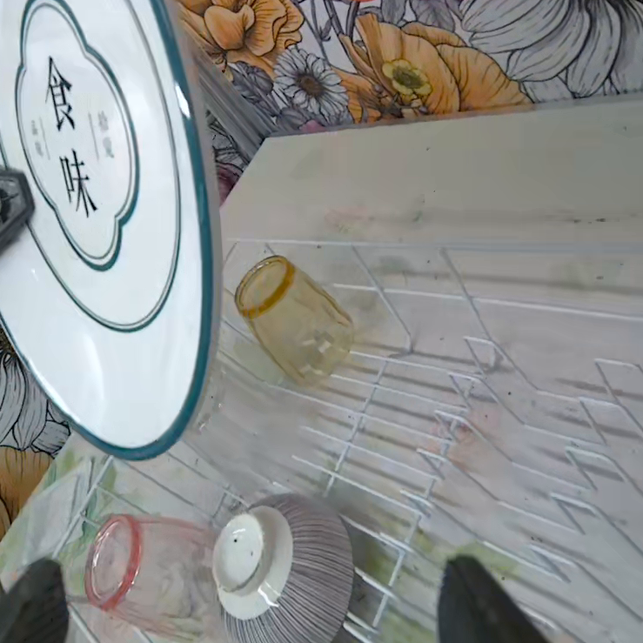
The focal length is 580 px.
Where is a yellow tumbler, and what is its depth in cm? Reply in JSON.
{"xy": [292, 326], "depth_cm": 50.5}
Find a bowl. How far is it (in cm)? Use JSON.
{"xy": [286, 580], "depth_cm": 38.4}
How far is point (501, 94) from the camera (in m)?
0.640
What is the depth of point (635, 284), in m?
0.418
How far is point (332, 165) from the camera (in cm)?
78.0
